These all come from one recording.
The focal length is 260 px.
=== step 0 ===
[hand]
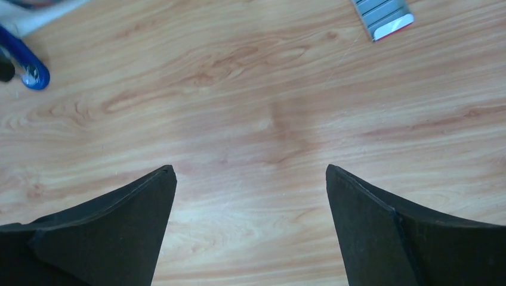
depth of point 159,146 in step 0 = 31.7 centimeters.
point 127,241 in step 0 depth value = 9.3 centimeters.
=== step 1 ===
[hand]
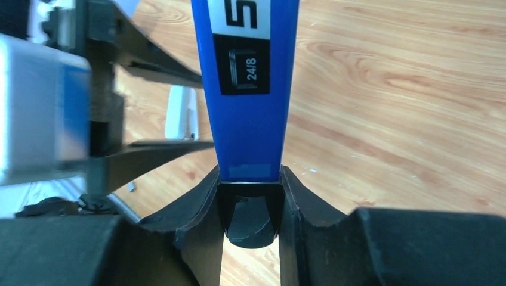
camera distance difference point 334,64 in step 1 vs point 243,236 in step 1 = 22.7 centimeters.
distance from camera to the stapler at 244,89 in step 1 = 8.9 centimeters.
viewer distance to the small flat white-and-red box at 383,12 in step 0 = 25.6 centimeters.
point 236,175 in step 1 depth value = 11.5 centimeters.
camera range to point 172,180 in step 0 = 14.6 centimeters.
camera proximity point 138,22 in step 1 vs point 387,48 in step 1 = Point 387,48 in step 1.
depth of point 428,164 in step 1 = 28.8 centimeters.
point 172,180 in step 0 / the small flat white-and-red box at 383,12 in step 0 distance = 25.9 centimeters.
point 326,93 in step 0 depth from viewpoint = 27.6 centimeters.
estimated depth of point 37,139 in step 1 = 10.7 centimeters.
